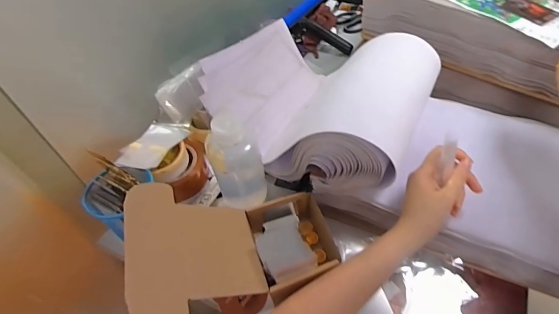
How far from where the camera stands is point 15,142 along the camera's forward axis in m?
0.458

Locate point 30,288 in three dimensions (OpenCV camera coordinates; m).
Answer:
(-0.392, 0.209, 0.579)

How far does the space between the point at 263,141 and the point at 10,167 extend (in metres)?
0.352

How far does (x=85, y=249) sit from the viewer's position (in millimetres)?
627

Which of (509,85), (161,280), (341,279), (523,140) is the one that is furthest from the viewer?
(509,85)

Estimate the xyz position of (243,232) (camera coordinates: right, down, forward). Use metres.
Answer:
(-0.046, 0.100, 0.460)

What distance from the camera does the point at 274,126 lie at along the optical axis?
2.168ft

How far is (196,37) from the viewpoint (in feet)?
2.316

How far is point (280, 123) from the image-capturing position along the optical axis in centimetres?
66.9

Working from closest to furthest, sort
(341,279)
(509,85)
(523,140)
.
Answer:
1. (341,279)
2. (523,140)
3. (509,85)

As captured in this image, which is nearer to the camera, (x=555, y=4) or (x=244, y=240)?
(x=244, y=240)

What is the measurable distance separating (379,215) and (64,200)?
0.480 meters

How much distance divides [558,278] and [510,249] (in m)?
0.071

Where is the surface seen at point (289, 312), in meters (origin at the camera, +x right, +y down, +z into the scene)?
(0.012, 0.182, 0.400)

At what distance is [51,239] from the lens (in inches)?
22.61

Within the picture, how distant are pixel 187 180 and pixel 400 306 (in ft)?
1.243

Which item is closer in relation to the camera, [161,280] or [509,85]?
[161,280]

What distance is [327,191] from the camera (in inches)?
19.41

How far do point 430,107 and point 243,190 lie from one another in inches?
13.90

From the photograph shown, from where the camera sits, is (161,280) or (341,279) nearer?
(161,280)

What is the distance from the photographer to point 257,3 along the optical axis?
3.071 ft

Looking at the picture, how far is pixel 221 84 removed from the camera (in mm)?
608

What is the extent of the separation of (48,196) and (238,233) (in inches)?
11.84
